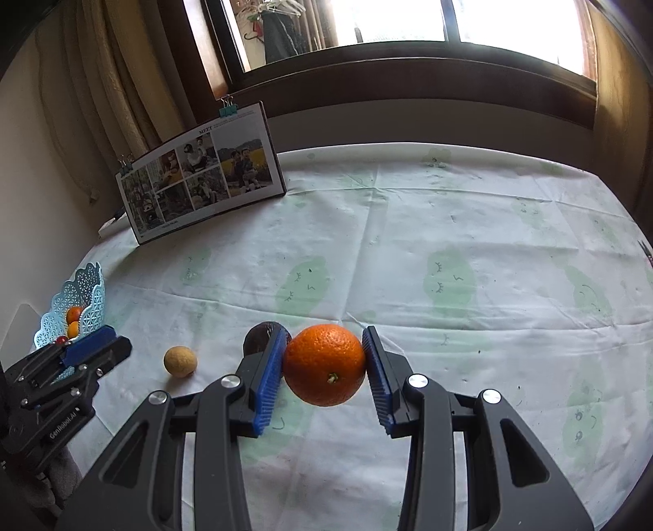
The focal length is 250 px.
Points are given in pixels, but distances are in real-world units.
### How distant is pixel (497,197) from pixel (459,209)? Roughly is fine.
0.07 metres

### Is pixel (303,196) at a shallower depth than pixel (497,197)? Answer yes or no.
No

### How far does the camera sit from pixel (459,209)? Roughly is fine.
0.24 metres

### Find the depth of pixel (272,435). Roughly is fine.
0.13 metres

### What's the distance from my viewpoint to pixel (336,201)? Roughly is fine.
0.30 metres

